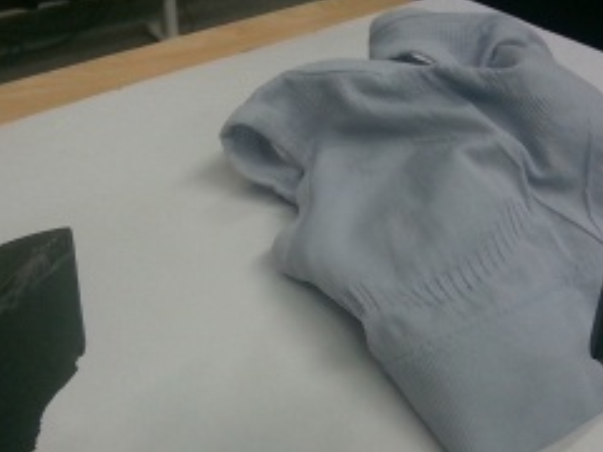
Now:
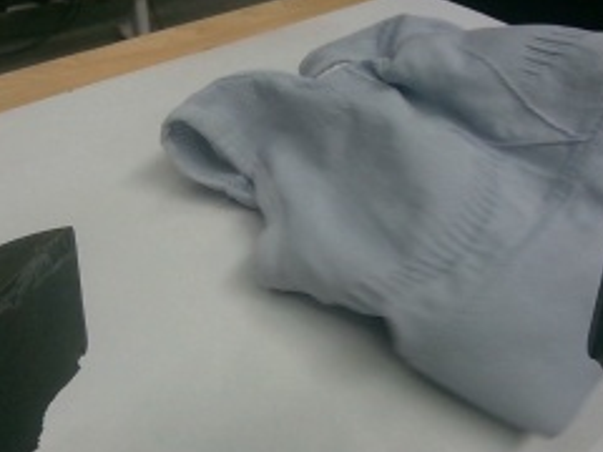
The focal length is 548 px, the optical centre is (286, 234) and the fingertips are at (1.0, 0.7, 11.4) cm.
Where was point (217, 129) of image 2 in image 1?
[278, 125]
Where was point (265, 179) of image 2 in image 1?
[312, 177]
